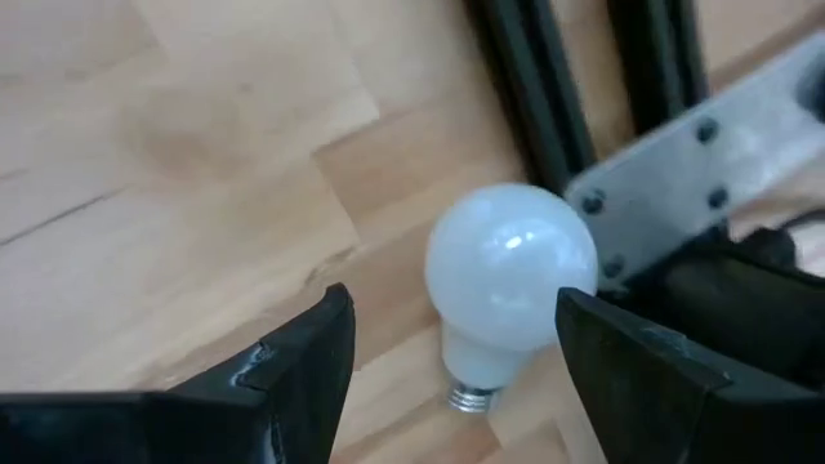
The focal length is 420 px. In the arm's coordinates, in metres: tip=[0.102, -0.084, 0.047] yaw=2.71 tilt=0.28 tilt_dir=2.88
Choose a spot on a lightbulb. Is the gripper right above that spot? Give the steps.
Lightbulb: at (511, 250)
Going straight down, the gripper lands at: (396, 227)
Error right in the picture ≈ 0.028 m
Error up in the picture ≈ 0.003 m
Picture right, in the arm's axes = (cos(yaw), sin(yaw)) = (cos(2.71), sin(2.71)) = (-0.908, 0.418)
Picture up, in the arm's axes = (-sin(yaw), cos(yaw)) = (-0.418, -0.908)
Move = error right × picture right + error up × picture up = 0.028 × (-0.908, 0.418) + 0.003 × (-0.418, -0.908) = (-0.027, 0.009) m
New position = tip + move = (0.102, -0.084) + (-0.027, 0.009) = (0.075, -0.075) m
Length of the move = √((-0.027)² + 0.009²) = 0.028 m
Lined up (within 0.02 m)? 0.028 ≥ 0.02, so no
